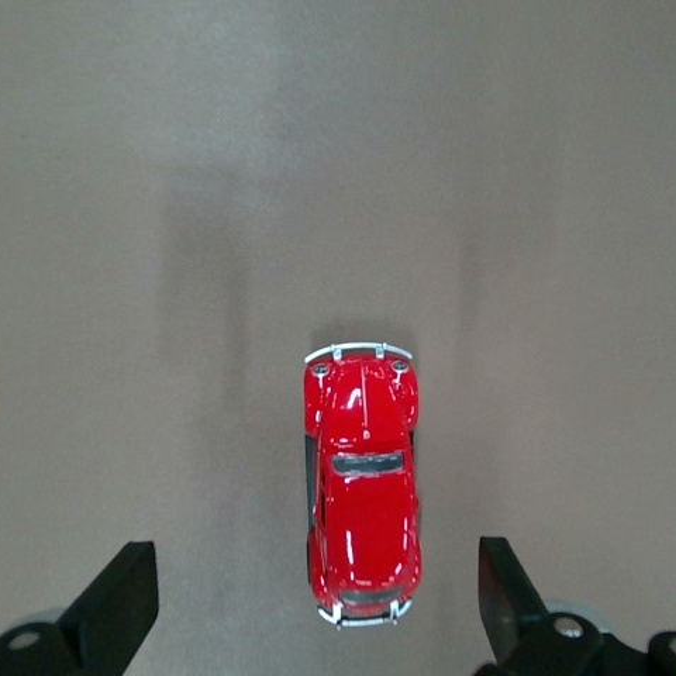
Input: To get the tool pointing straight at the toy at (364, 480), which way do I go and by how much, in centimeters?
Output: 1.4 centimeters to the right / 0.9 centimeters up
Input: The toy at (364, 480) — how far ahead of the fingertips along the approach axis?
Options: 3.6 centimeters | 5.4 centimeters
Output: 3.6 centimeters
